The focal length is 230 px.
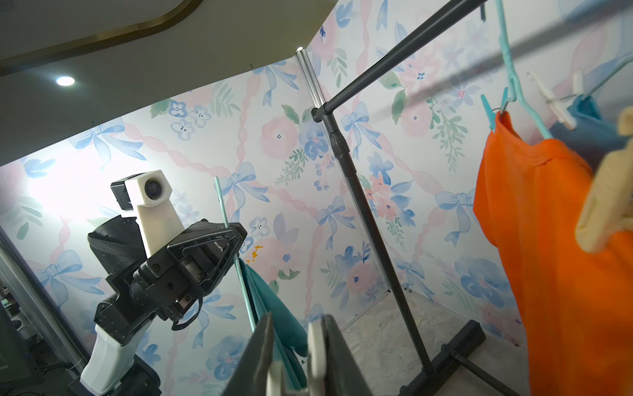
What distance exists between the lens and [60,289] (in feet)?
1.881

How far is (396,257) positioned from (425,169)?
41.9 cm

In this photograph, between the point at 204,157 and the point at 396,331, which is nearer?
the point at 204,157

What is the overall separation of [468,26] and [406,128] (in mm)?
229

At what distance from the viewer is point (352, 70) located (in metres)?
0.686

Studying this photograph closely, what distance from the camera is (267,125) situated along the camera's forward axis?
2.573 ft

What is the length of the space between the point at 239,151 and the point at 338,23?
465 mm

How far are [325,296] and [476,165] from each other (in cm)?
66.4

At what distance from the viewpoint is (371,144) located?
0.761 m

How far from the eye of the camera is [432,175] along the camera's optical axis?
0.617m

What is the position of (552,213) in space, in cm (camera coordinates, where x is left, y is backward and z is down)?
(-17.9, -18.4, 1.1)

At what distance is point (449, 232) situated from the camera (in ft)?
2.141

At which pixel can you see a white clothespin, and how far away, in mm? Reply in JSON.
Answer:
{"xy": [316, 342], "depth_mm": 71}

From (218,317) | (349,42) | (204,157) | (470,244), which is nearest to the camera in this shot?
(470,244)

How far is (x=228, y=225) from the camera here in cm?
21.8

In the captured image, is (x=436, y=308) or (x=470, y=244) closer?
(x=470, y=244)

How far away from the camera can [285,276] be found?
830 millimetres

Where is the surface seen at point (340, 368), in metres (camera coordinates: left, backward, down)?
(-0.006, -0.064, 0.045)
